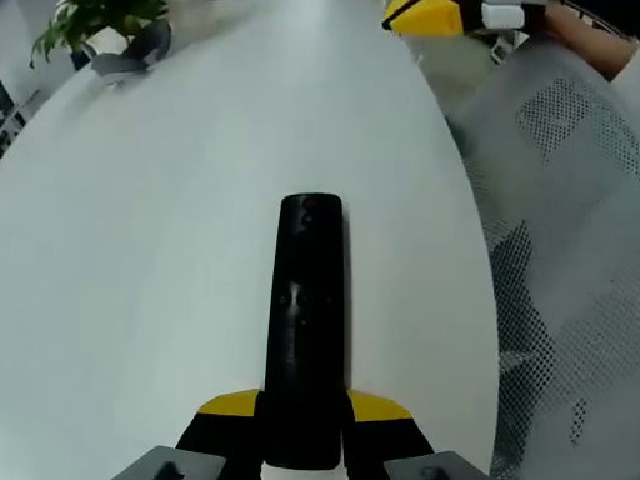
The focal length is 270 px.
Query: Depth ordering question: the spot at pixel column 276, row 315 in front of the spot at pixel column 356, row 205 relative to the camera? True or false?
Result: true
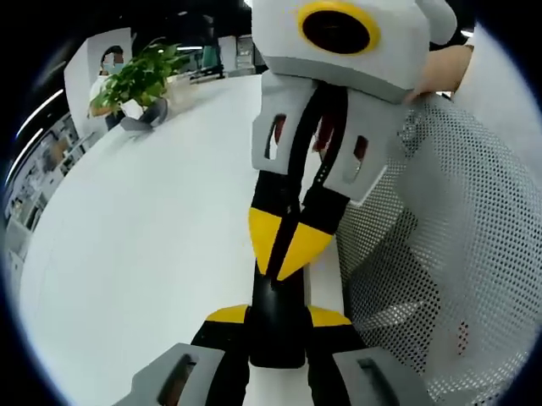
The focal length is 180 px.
Query: Depth ordering question: the spot at pixel column 193, row 220 in front of the spot at pixel column 176, row 166 relative to the camera? True or false?
Result: true
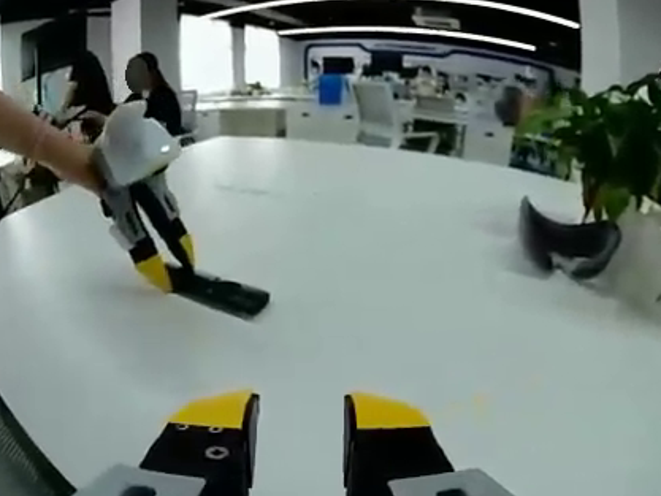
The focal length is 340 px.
Query: Depth ordering question: the spot at pixel column 110, row 67 in front of the spot at pixel column 105, row 170 relative to the camera? True or false?
Result: false
